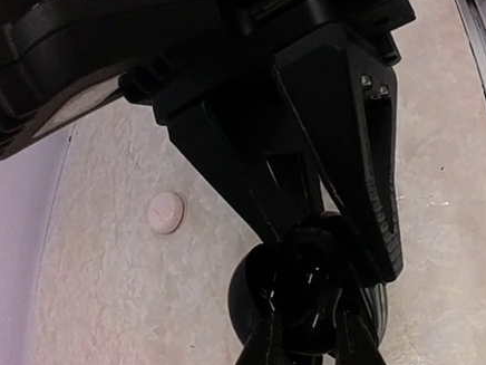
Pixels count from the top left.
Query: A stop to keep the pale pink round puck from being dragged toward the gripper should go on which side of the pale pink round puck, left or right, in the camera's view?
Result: right
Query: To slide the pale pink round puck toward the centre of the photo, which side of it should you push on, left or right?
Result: left
